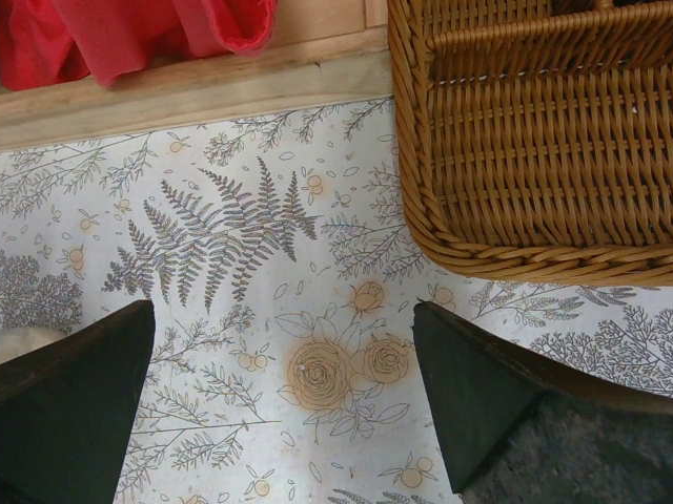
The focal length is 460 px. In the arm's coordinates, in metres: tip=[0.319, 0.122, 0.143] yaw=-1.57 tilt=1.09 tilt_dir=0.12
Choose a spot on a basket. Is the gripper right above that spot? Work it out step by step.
Basket: pixel (561, 109)
Where the gripper would land: (335, 328)
Error right in the image ≈ 0.138 m
Error up in the image ≈ 0.126 m
Image right, in the arm's axes = (cos(yaw), sin(yaw)) = (cos(-1.57), sin(-1.57)) = (0.001, -1.000)
Image up, in the arm's axes = (-sin(yaw), cos(yaw)) = (1.000, 0.001)
Move = error right * image right + error up * image up = 0.138 * (0.001, -1.000) + 0.126 * (1.000, 0.001) = (0.126, -0.138) m
Target = tip + move = (0.319, 0.122) + (0.126, -0.138) = (0.445, -0.016) m
Distance to move = sqrt(0.126^2 + (-0.138)^2) = 0.187 m
Lined up (within 0.02 m)? 0.187 >= 0.02, so no
